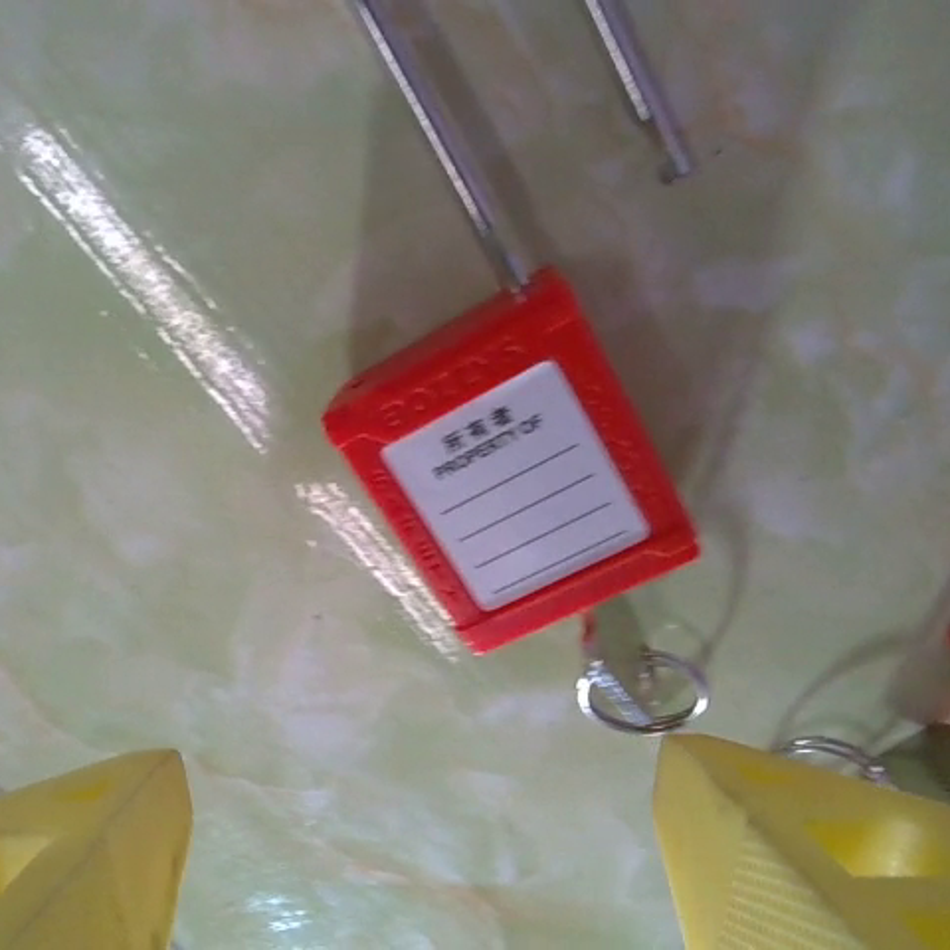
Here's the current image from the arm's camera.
**what move, relative to the hand itself, reaches the red padlock @ <509, 466>
(in cm) Answer in a sentence.**
That's 1.3 centimeters to the right, 2.7 centimeters up and 3.1 centimeters forward.

**Sideways distance, fingertips to the small metal key @ <616, 642>, in cm? Answer in a sentence.**
It comes to 3.7 centimeters to the right.

**What's the z-distance of the small metal key @ <616, 642> from the camera, in cm? Answer in a sentence.**
The camera is 14.2 centimeters from the small metal key @ <616, 642>.

